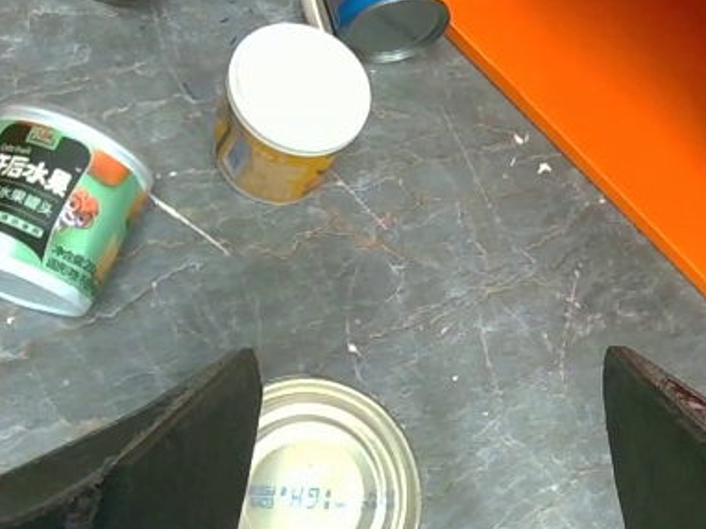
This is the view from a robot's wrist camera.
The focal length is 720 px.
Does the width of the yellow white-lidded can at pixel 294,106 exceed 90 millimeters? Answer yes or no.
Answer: No
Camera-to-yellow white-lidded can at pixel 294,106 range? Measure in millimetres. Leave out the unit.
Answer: 329
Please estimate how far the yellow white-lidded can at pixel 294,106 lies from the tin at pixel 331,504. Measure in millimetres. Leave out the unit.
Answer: 178
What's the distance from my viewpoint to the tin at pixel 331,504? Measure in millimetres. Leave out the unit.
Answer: 247
